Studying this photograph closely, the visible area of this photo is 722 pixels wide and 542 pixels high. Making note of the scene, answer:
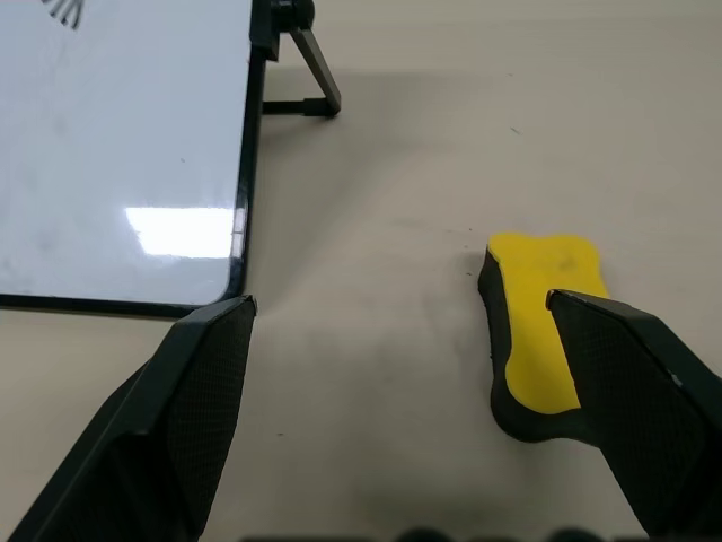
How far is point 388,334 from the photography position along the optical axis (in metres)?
0.15

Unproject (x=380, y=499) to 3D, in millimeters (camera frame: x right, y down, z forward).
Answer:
(7, 66, 127)

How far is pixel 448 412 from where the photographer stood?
0.460 ft

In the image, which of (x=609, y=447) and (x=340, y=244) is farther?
(x=340, y=244)

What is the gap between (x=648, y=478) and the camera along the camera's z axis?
6.9 centimetres

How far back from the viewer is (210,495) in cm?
7.3

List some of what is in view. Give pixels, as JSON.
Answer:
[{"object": "eraser", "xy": [543, 339]}]

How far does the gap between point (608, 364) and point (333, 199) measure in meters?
0.12

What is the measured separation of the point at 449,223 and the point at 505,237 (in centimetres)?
3.3

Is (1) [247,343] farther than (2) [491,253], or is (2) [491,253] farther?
(2) [491,253]

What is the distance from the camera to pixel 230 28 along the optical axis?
0.16m

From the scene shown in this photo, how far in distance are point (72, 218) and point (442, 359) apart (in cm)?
13.3

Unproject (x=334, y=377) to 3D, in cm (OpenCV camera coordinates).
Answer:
(-0.7, 3.5, 14.5)

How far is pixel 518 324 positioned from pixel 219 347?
0.09 m

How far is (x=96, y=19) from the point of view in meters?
0.17

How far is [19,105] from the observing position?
158mm

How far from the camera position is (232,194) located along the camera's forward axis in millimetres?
146
